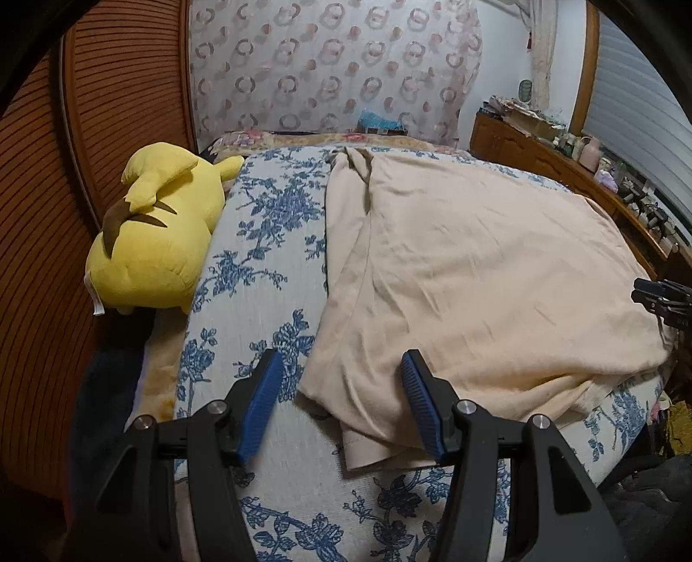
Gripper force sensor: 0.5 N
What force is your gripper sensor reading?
My gripper force sensor is reading 0.5 N.

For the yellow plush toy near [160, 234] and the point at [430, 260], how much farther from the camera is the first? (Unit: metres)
approx. 0.158 m

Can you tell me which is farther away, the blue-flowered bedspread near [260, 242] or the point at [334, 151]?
the point at [334, 151]

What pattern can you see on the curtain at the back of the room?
The curtain has a pattern of rings and dots.

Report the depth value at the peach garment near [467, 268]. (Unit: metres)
approx. 0.180 m

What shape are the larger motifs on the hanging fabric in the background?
They are ring-shaped circles.

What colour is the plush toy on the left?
The plush toy is mainly yellow.

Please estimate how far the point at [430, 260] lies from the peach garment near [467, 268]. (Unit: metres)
approx. 0.032 m

